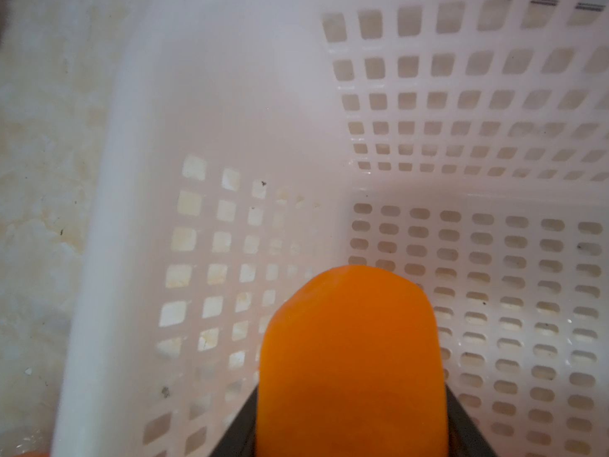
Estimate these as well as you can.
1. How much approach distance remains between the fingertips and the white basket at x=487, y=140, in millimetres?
~54 mm
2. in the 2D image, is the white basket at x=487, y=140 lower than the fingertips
No
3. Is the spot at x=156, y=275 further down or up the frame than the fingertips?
Up
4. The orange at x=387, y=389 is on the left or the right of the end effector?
Right
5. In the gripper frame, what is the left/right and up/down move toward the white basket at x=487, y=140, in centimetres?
Right 5.8 cm, up 6.8 cm
